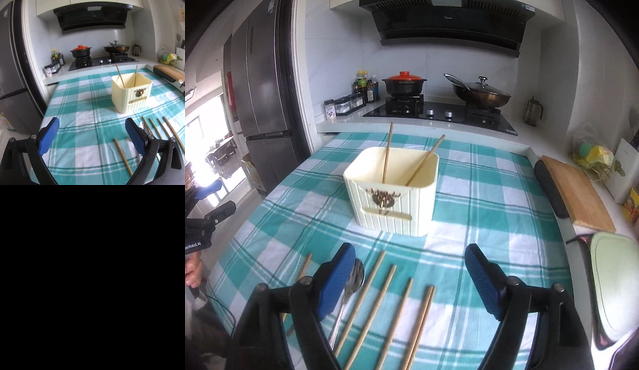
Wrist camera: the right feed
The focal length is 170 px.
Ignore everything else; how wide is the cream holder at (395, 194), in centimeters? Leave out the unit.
15.2

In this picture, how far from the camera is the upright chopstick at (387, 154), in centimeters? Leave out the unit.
36.2

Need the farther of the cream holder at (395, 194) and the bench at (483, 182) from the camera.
bench

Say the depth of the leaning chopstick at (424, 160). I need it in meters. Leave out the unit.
0.347

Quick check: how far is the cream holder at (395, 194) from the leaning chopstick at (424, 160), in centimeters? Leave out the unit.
11.2

